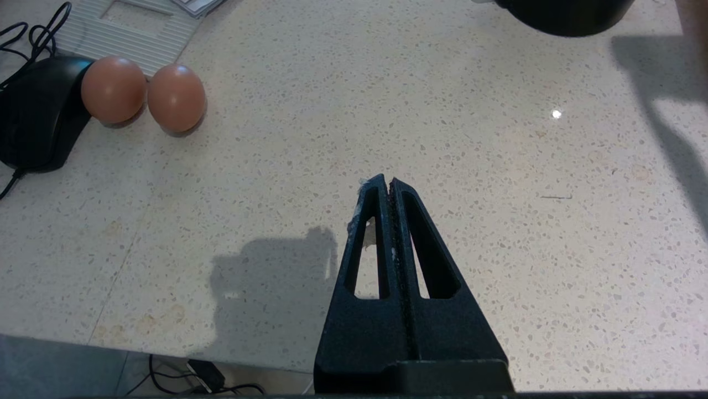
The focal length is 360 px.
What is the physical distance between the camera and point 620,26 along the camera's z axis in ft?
1.185

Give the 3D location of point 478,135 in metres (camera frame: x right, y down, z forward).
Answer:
(0.110, -0.060, 0.318)

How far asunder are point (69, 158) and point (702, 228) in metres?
0.534

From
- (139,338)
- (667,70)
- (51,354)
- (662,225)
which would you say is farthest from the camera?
(51,354)

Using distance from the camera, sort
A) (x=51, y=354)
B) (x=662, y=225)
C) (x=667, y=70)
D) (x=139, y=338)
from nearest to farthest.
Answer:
(x=139, y=338) < (x=662, y=225) < (x=667, y=70) < (x=51, y=354)

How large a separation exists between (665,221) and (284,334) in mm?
315

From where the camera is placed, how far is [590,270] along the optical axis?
0.275 metres

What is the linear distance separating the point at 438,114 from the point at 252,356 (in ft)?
0.823

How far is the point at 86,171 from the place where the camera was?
0.309 metres

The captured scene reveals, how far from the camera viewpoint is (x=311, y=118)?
324 mm

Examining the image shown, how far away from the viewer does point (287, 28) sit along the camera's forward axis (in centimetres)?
36.3

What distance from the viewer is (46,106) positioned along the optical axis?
298mm

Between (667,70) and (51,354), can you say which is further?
(51,354)

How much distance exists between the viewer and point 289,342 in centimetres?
25.9

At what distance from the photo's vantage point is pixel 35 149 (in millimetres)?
297

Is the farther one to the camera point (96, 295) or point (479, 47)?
point (479, 47)

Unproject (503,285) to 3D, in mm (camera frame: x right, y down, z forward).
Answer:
(113, 62, 272)

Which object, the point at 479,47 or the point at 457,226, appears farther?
the point at 479,47

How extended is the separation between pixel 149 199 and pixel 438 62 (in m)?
0.289

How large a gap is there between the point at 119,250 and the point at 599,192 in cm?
39.5

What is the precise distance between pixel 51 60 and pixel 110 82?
0.076 meters

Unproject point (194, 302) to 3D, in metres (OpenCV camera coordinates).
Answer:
(-0.120, 0.075, 0.270)

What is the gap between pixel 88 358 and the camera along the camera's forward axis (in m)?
1.035
